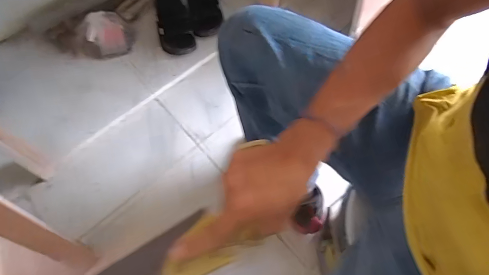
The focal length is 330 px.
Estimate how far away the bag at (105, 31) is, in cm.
97.3
